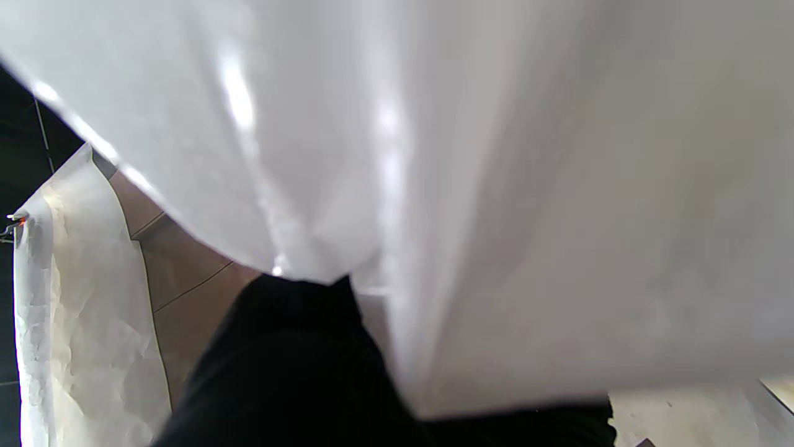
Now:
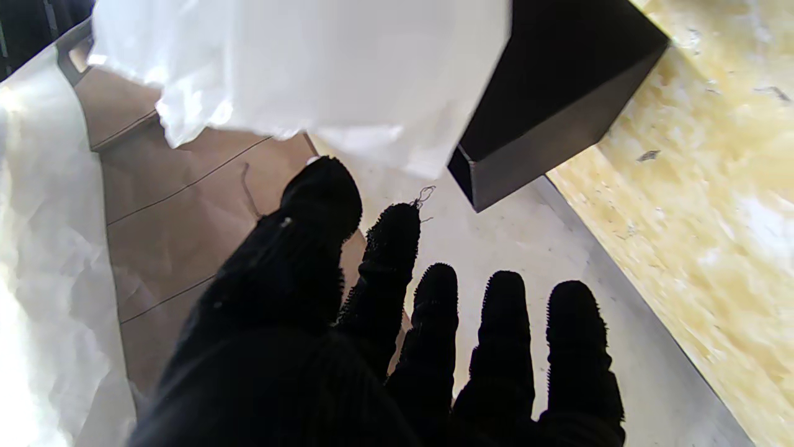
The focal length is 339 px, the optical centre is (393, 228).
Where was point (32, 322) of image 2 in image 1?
[89, 420]
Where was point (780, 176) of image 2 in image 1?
out of view
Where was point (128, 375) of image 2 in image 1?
out of view
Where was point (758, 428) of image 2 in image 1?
out of view
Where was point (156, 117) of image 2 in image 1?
hidden
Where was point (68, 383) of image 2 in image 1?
out of view
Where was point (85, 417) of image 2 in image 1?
out of view
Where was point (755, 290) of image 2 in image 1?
out of view
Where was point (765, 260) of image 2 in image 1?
out of view
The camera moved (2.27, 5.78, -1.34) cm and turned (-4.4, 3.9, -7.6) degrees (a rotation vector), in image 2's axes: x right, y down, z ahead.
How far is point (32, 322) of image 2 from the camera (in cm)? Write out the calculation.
Same point in image 1: (89, 420)
Lens distortion: too large to triangulate
Depth ~ 62.9 cm
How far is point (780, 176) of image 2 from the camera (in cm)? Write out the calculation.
Same point in image 1: out of view, so can't triangulate
Depth ~ 19.5 cm
